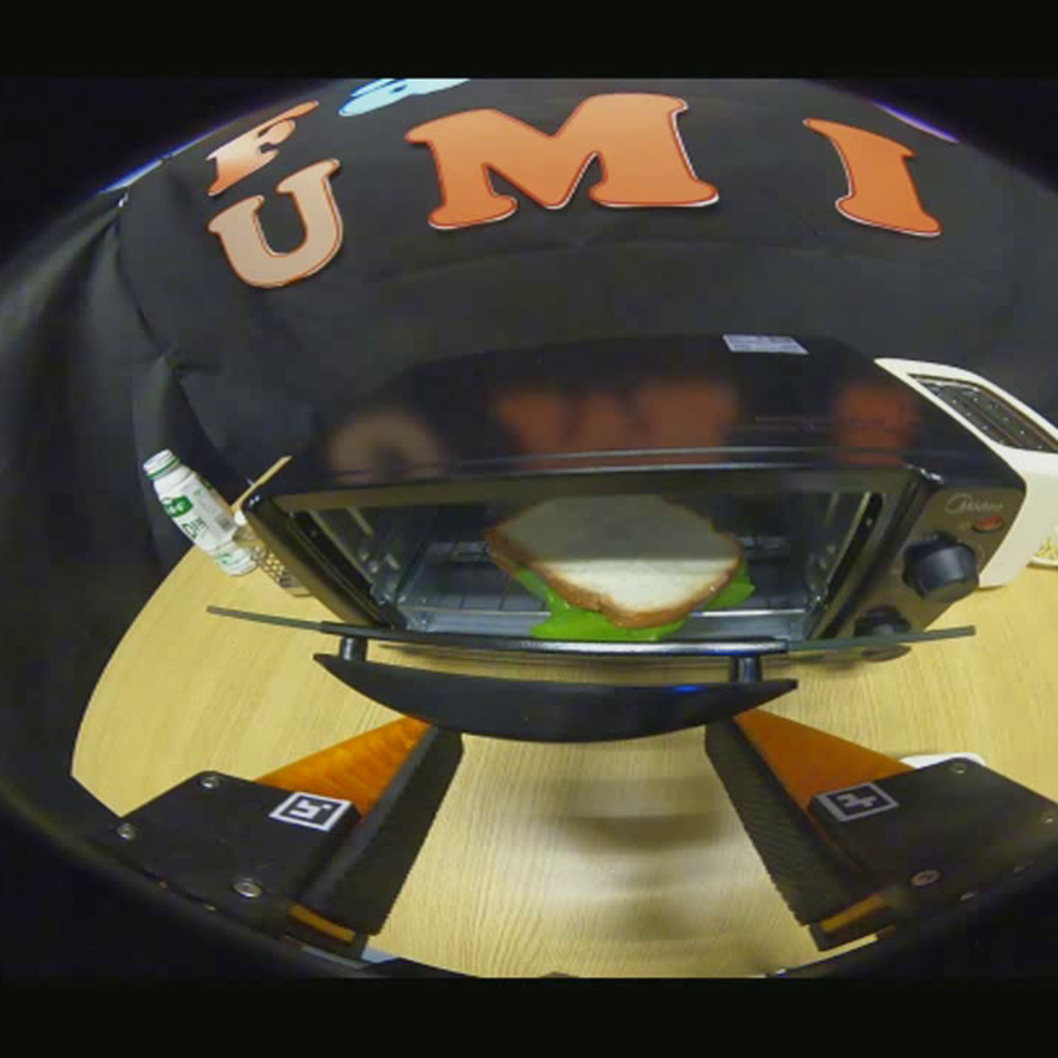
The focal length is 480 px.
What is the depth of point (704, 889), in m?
0.206
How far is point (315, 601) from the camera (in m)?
0.468
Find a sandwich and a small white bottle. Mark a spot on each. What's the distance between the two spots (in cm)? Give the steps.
Sandwich: at (629, 563), depth ≈ 28.0 cm
Small white bottle: at (185, 494), depth ≈ 41.4 cm
Offset in the image plane ≈ 49.0 cm
Depth offset = 41.4 − 28.0 = 13.4 cm
Straight-line distance = √(offset in the image plane² + depth offset²) = √(49.0² + 13.4²) = 50.8 cm
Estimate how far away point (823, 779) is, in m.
0.090
